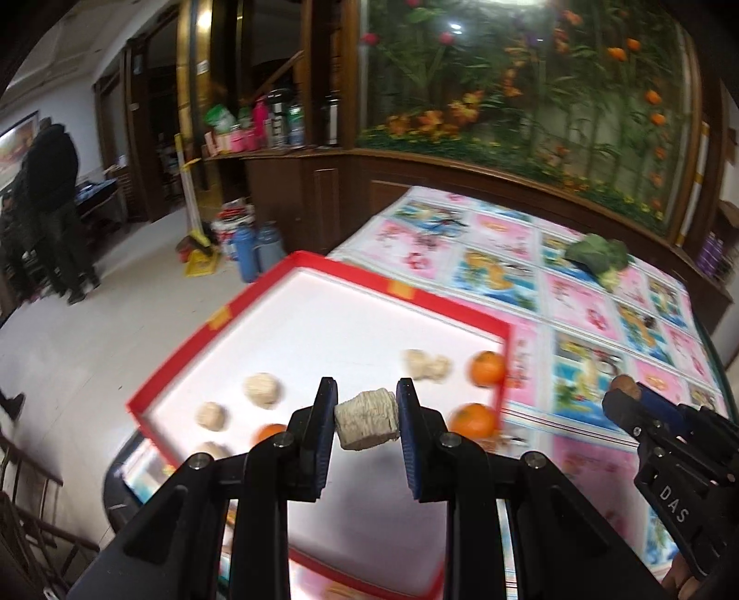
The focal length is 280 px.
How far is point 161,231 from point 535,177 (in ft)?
10.566

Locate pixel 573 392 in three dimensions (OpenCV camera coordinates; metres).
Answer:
(0.213, 0.082, 0.228)

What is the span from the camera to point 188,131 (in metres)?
1.460

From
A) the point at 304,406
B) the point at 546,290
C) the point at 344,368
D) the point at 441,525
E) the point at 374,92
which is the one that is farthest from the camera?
the point at 374,92

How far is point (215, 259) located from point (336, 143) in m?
1.126

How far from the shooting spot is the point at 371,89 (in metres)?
1.111

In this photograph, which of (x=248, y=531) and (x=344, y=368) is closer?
(x=248, y=531)

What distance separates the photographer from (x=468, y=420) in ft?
0.592

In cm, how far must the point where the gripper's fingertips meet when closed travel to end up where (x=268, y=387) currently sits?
10.4

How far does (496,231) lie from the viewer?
0.495 m

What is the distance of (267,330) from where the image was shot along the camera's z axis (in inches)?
10.58

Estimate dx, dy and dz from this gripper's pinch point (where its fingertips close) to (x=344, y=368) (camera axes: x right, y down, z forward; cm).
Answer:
(-1.9, 1.3, 11.2)

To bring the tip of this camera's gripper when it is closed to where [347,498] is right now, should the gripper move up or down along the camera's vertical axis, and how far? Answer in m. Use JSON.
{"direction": "down", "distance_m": 0.088}

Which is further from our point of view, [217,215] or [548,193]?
[217,215]

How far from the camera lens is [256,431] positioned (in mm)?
191

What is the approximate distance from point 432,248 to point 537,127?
1.106 meters

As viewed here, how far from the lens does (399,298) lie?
12.06 inches

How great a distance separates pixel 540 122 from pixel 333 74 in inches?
43.82

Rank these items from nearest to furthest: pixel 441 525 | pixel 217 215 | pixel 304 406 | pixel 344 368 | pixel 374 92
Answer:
1. pixel 441 525
2. pixel 304 406
3. pixel 344 368
4. pixel 374 92
5. pixel 217 215

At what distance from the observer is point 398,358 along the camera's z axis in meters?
0.255

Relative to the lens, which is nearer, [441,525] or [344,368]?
[441,525]

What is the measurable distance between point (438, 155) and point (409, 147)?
0.474 feet

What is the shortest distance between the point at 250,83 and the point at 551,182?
2.029m

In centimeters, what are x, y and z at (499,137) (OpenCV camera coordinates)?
(61.5, -80.7, 102.6)

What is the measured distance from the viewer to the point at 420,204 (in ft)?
1.855

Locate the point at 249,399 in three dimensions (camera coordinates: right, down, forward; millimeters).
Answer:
(-90, 67, 199)

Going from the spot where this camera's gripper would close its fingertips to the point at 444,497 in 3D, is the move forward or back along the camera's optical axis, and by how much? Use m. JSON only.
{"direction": "back", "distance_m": 0.067}
